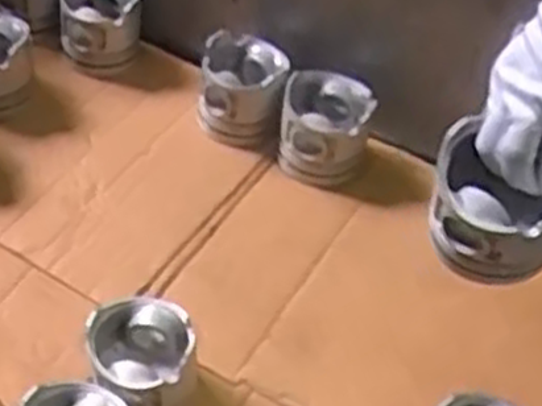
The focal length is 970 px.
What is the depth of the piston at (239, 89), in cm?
106.8
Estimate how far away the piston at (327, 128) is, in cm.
102.4
